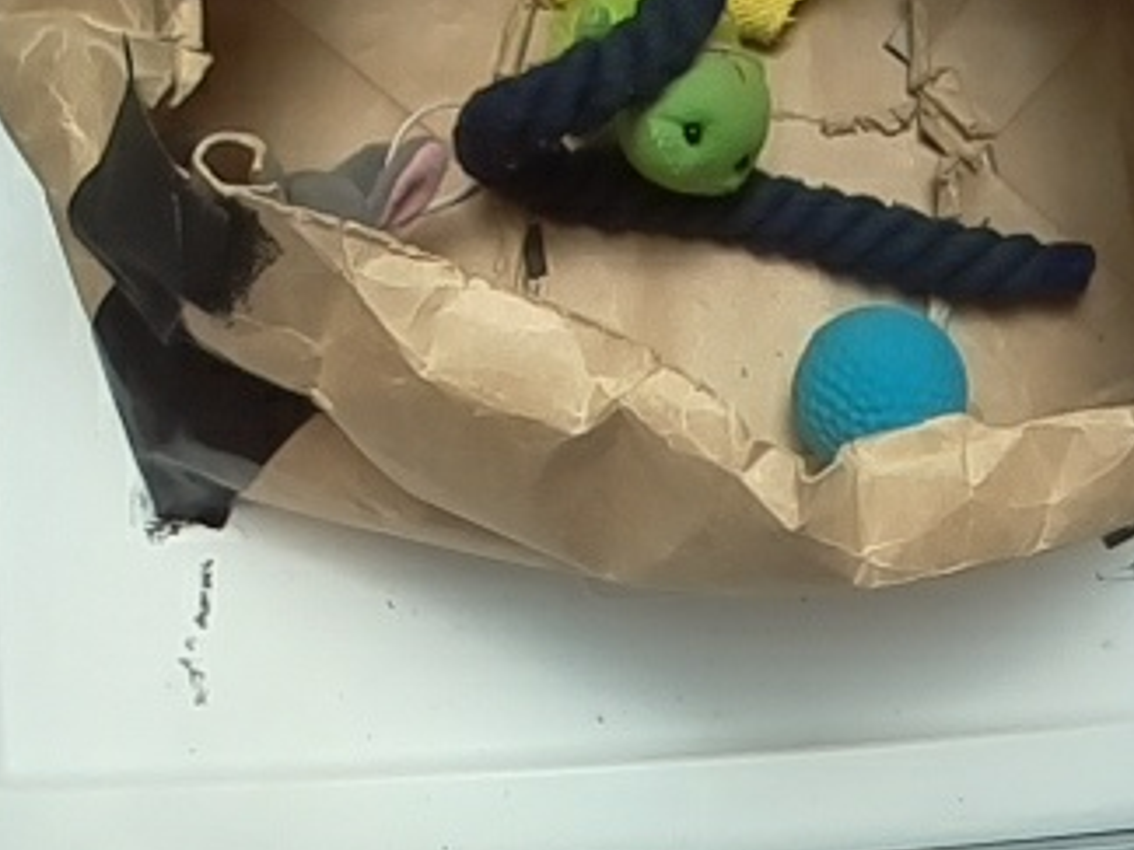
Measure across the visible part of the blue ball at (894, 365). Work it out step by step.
Actual size: about 4.1 cm
Endpoints: (792, 405), (952, 343)
Size in pixels = sqrt((952 - 792)^2 + (405 - 343)^2) = 172 px
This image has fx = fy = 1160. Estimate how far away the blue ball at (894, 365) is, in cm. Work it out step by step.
Distance = focal length * actual size / size in pixels = 1160 * 4.1 / 172 = 27.7 cm
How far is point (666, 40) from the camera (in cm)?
26.5
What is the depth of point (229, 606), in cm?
31.6
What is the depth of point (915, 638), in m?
0.314
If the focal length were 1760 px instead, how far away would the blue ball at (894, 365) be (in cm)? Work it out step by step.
Distance = focal length * actual size / size in pixels = 1760 * 4.1 / 172 = 42.0 cm
